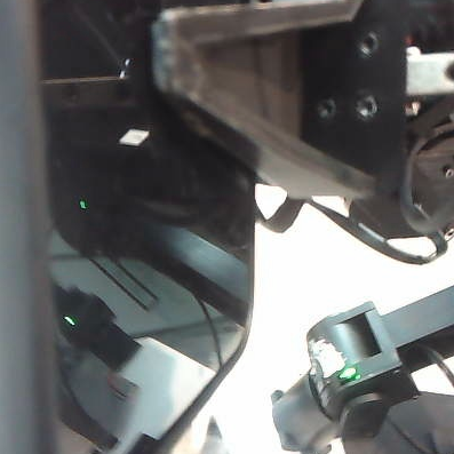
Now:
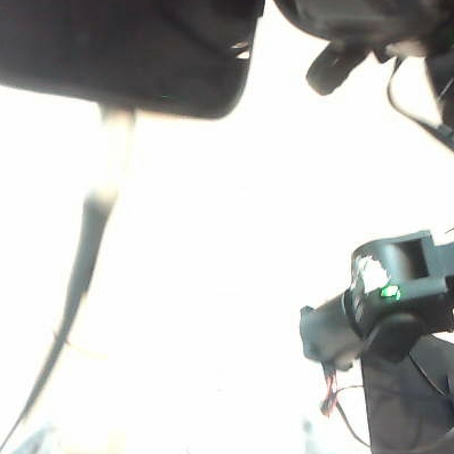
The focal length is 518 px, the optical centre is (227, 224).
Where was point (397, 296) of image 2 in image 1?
[356, 378]
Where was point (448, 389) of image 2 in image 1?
[435, 448]
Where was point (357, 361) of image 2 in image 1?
[337, 440]
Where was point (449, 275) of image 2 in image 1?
[399, 346]
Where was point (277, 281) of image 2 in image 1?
[243, 372]
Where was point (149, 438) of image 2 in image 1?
out of view
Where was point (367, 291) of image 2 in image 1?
[327, 376]
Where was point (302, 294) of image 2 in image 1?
[270, 379]
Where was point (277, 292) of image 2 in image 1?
[244, 383]
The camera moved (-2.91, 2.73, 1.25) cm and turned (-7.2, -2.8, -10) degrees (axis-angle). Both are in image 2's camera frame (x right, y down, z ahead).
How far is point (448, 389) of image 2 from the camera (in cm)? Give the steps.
Match in image 1: (435, 448)
Lens distortion: small
Without the rotation = (435, 448) rotated by (7.2, 2.8, 10) degrees = (418, 411)
Shift in x = 418 - 448 = -30 px
Pixels from centre = 418 - 227 = 191 px
Depth = (focal length * move right - pixels from centre * move ahead) / shift = (518 * (-2.91) - 191 * 1.25) / (-30) = (-1507.38 - 238.75) / (-30) = -1746.13 / (-30) = 58.2 cm
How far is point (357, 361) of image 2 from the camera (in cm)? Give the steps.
Match in image 1: (337, 440)
Lens distortion: small
Without the rotation = (337, 440) rotated by (7.2, 2.8, 10) degrees = (326, 386)
Shift in x = 326 - 357 = -31 px
Pixels from centre = 326 - 227 = 99 px
Depth = (focal length * move right - pixels from centre * move ahead) / shift = (518 * (-2.91) - 99 * 1.25) / (-31) = (-1507.38 - 123.75) / (-31) = -1631.13 / (-31) = 52.6 cm
